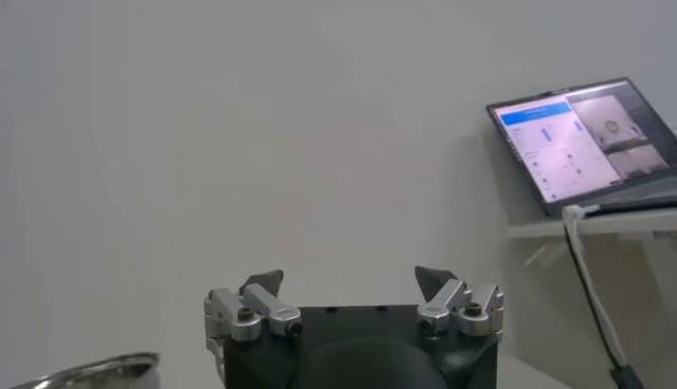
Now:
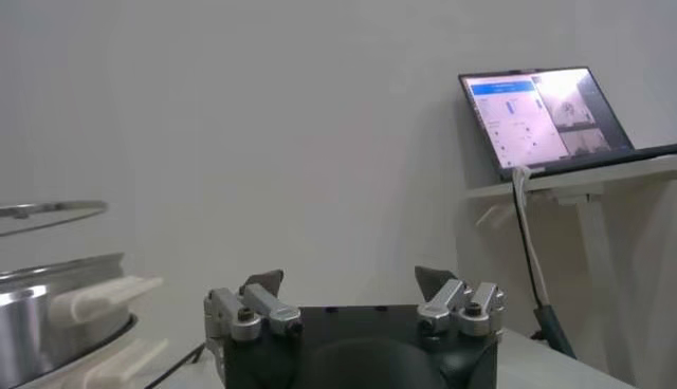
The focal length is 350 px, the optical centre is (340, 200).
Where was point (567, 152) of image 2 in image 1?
[618, 176]
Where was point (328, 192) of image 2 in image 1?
[361, 244]
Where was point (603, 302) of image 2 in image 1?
out of view
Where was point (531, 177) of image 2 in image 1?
[585, 217]
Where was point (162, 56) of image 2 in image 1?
[183, 126]
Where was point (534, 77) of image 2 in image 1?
[569, 97]
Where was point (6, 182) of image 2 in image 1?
[46, 268]
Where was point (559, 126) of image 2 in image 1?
[604, 147]
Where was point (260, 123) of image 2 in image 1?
[285, 180]
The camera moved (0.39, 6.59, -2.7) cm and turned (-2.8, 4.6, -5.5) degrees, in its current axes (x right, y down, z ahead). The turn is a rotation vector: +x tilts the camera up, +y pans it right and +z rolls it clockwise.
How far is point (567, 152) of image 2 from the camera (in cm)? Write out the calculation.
Match in image 1: (618, 176)
Lens distortion: small
With the camera's turn undone = (618, 176) rotated by (2.8, -4.6, 5.5) degrees = (577, 185)
Shift in y = 185 − 152 = 33 px
Pixels from centre = 185 − 200 = -15 px
Depth = (focal length × move down − pixels from centre × move ahead) / shift = (350 × 6.59 − (-15) × (-2.7)) / 33 = (2306.5 − 40.5) / 33 = 2266 / 33 = 68.7 cm
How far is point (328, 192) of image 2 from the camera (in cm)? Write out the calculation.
Match in image 1: (361, 244)
Lens distortion: small
With the camera's turn undone = (361, 244) rotated by (2.8, -4.6, 5.5) degrees = (329, 227)
Shift in y = 227 − 192 = 35 px
Pixels from centre = 227 − 200 = 27 px
Depth = (focal length × move down − pixels from centre × move ahead) / shift = (350 × 6.59 − 27 × (-2.7)) / 35 = (2306.5 − (-72.9)) / 35 = 2379.4 / 35 = 68.0 cm
